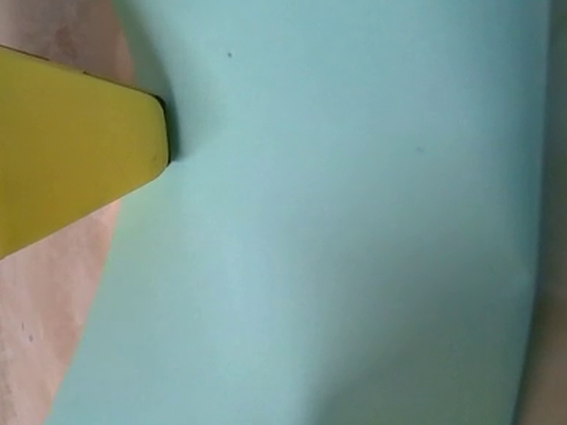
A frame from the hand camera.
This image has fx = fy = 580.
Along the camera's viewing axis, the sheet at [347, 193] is 79 mm out.
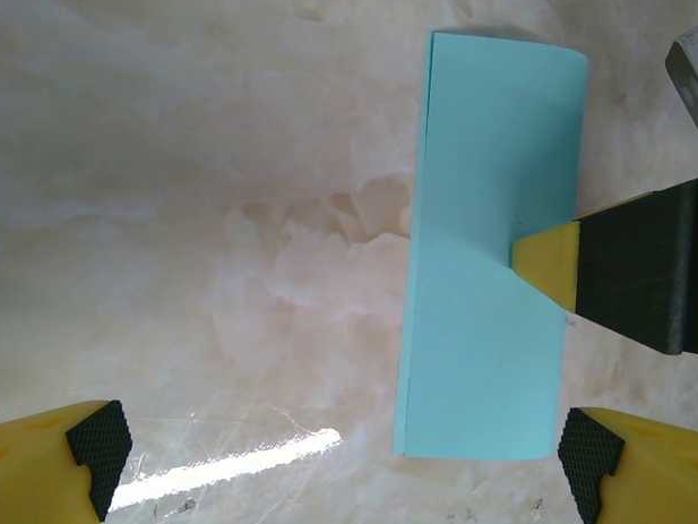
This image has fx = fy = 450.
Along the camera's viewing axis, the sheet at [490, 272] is 212 mm out.
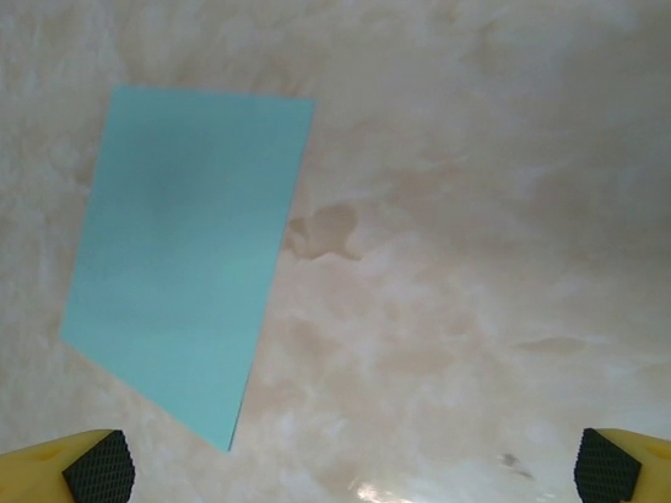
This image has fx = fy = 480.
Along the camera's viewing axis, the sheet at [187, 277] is 287 mm out.
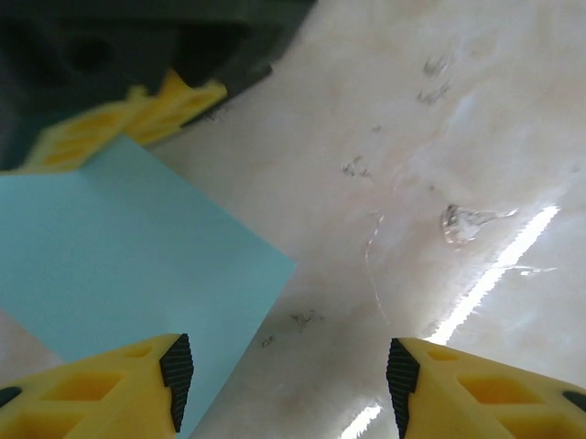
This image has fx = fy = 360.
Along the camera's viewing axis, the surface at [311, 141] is 131 mm out.
